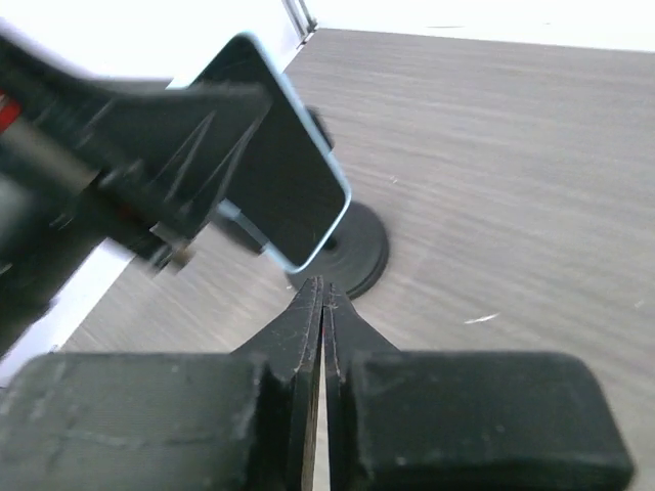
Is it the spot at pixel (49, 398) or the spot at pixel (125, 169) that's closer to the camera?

The spot at pixel (49, 398).

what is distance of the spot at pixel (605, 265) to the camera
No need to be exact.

0.32 metres.

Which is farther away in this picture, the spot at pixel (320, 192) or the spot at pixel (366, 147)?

The spot at pixel (366, 147).

